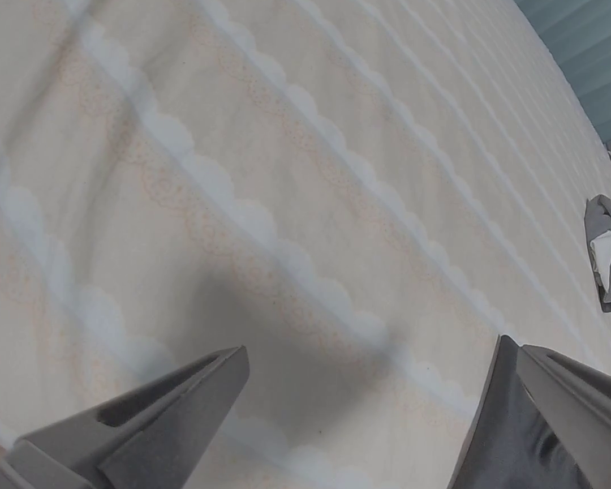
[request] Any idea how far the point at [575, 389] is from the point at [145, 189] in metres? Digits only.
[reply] 0.167
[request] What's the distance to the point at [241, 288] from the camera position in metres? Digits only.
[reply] 0.137
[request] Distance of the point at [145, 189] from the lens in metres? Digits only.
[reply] 0.126
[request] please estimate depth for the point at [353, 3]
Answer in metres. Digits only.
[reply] 0.215
